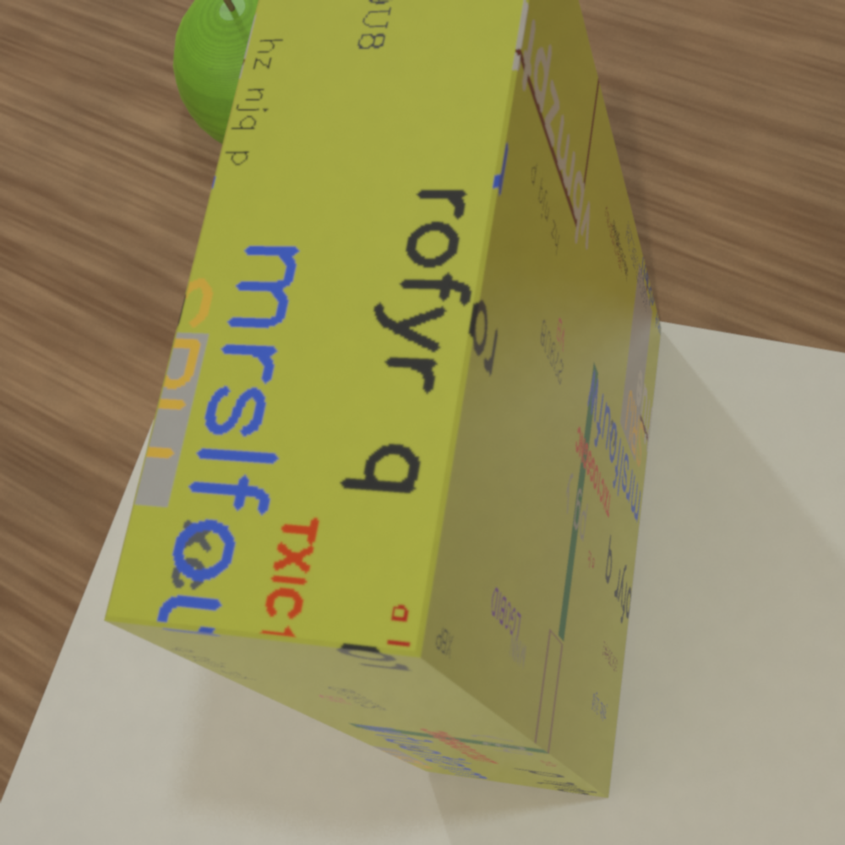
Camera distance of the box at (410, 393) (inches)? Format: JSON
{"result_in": 8.7}

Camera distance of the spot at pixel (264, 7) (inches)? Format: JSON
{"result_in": 10.3}

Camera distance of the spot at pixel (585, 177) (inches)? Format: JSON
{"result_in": 12.0}

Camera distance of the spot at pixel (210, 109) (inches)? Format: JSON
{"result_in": 18.6}

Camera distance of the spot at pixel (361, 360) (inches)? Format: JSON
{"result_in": 8.9}

